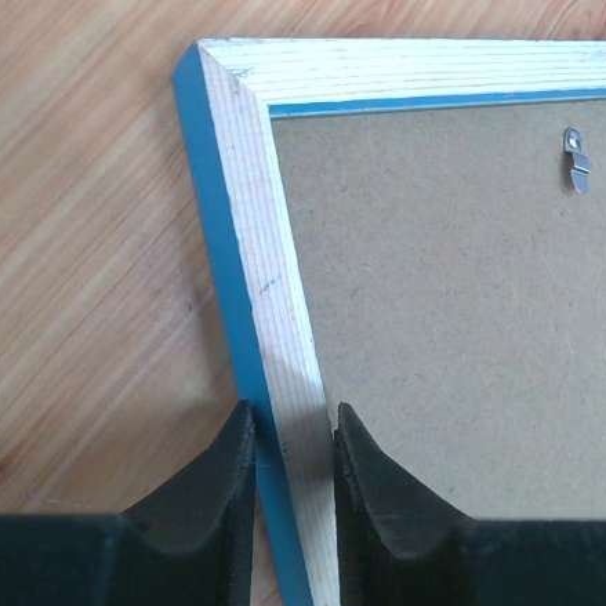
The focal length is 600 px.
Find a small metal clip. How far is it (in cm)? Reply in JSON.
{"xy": [579, 162], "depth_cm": 20.2}
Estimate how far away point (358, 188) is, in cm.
16.1
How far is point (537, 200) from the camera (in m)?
0.192
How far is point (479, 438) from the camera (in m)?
0.180
